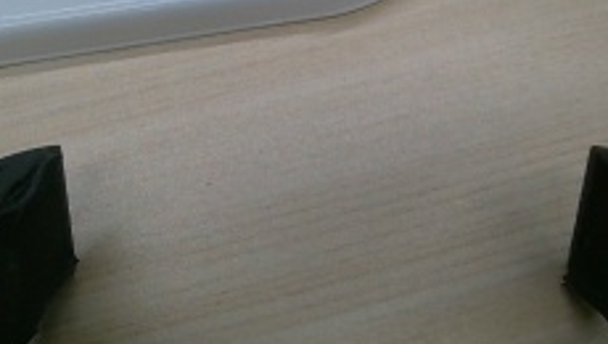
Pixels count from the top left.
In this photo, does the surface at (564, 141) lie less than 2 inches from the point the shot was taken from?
nope
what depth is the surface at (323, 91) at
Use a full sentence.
From the lens, the surface at (323, 91) is about 5 inches away.
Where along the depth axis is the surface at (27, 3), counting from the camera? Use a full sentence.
The surface at (27, 3) has a depth from the camera of 4 inches.
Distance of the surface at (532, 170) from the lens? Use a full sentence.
The camera is separated from the surface at (532, 170) by 4 inches.
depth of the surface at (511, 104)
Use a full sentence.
The surface at (511, 104) sits 5 inches from the camera.
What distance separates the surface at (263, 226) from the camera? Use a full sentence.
The camera sees the surface at (263, 226) at a depth of 4 inches.
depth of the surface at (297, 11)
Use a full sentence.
The z-distance from the camera to the surface at (297, 11) is 5 inches.
